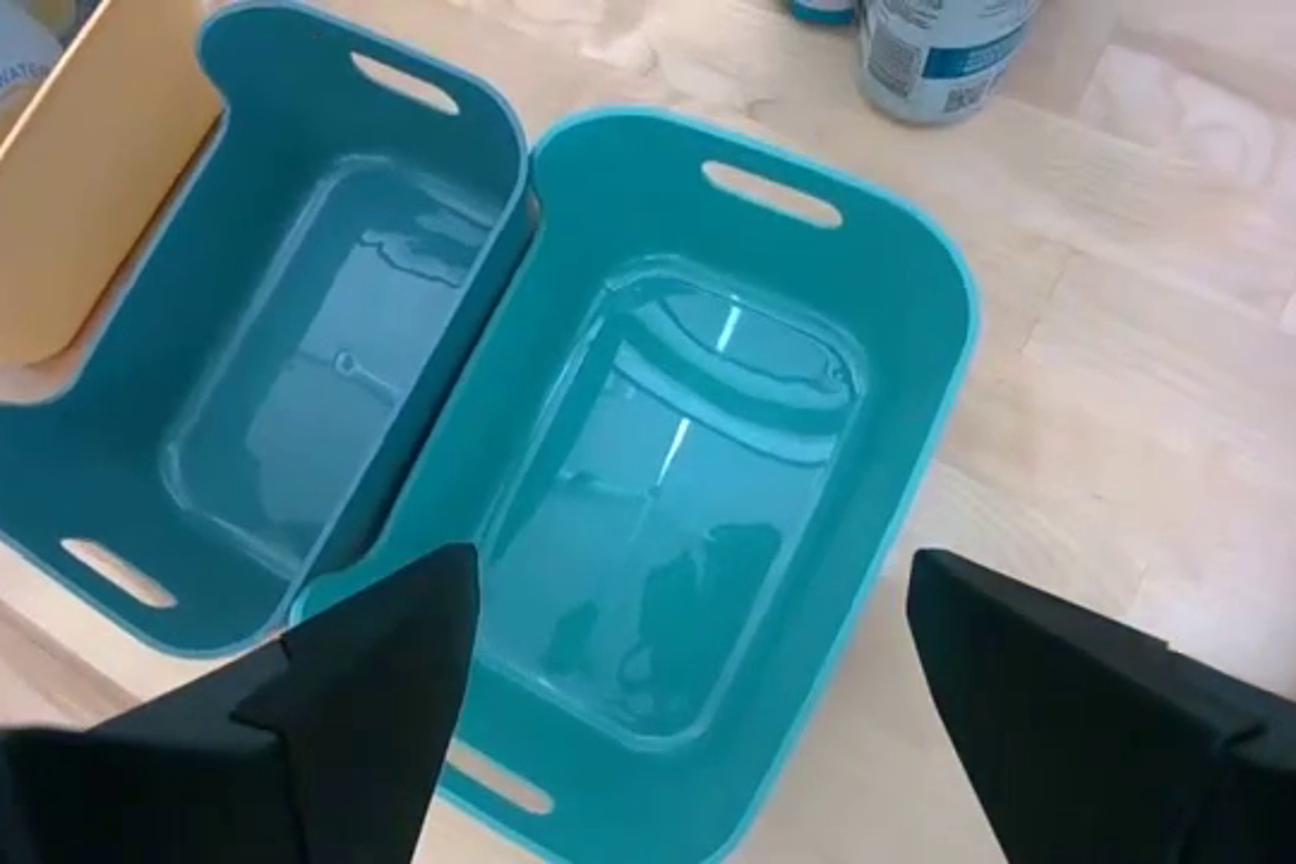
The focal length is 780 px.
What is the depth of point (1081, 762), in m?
0.072
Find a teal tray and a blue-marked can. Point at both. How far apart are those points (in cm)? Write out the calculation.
Teal tray: at (673, 464), depth ≈ 29.4 cm
Blue-marked can: at (939, 44), depth ≈ 25.5 cm
Difference in the image plane ≈ 16.4 cm
Depth difference = 29.4 - 25.5 = 3.9 cm
Straight-line distance = √(difference in the image plane² + depth difference²) = √(16.4² + 3.9²) = 16.9 cm
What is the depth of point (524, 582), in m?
0.296
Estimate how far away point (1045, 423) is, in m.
0.277
